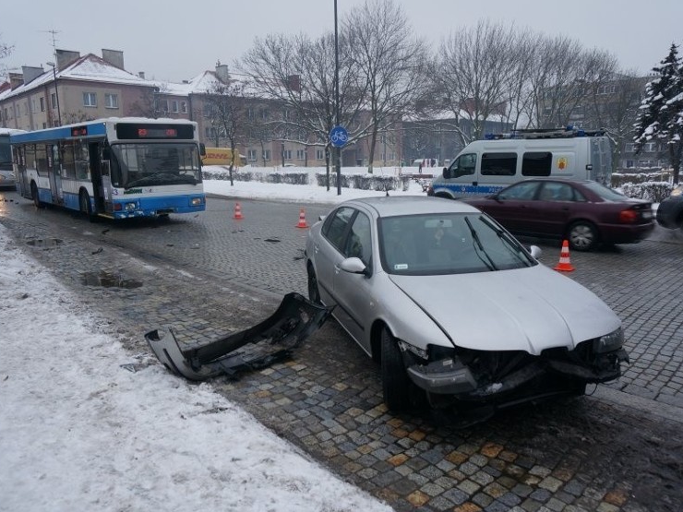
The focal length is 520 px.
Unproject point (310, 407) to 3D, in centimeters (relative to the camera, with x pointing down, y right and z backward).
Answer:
(127, -26, -436)

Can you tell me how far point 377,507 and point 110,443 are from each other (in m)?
1.95

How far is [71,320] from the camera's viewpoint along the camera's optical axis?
639 centimetres

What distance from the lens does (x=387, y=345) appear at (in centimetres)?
408

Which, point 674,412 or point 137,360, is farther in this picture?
point 137,360

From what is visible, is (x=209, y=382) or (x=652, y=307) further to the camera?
(x=652, y=307)

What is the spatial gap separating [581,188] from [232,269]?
7370 millimetres

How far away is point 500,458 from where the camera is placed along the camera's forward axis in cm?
357

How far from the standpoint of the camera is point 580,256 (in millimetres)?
10400

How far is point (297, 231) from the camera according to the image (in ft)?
47.3

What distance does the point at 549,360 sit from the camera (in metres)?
3.61

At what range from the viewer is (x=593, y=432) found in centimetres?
387

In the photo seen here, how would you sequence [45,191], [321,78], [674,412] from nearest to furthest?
[674,412], [45,191], [321,78]

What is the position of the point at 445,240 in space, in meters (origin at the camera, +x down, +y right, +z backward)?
(-0.15, 1.02, -5.07)

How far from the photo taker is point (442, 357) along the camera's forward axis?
3.64 meters

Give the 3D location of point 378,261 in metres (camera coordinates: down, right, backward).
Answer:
(0.05, 0.34, -4.75)

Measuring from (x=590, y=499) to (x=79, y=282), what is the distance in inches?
319

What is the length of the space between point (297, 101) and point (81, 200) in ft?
72.3

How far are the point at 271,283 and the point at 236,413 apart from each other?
14.9 feet

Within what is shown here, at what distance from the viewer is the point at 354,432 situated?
13.0 ft

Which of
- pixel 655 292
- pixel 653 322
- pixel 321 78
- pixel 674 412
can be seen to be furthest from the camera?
pixel 321 78

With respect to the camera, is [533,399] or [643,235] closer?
[533,399]

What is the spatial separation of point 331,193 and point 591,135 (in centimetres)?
1506
